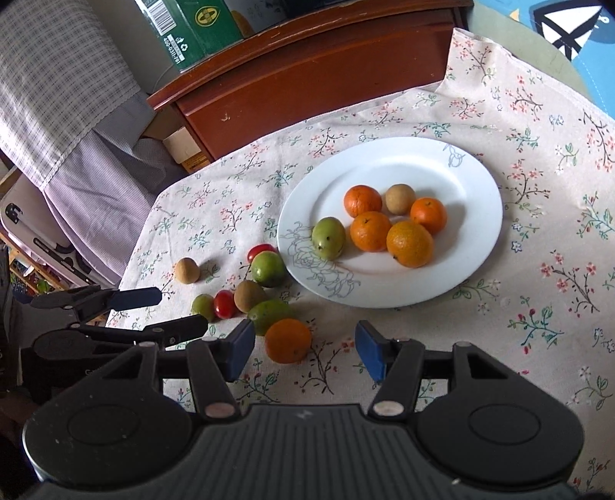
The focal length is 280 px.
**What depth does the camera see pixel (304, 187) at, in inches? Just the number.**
12

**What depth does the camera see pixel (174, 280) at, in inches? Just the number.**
13

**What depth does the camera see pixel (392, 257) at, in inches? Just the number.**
9

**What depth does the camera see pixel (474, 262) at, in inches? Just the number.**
7

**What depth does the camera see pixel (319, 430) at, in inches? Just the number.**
2

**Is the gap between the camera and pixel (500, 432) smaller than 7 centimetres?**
Yep.

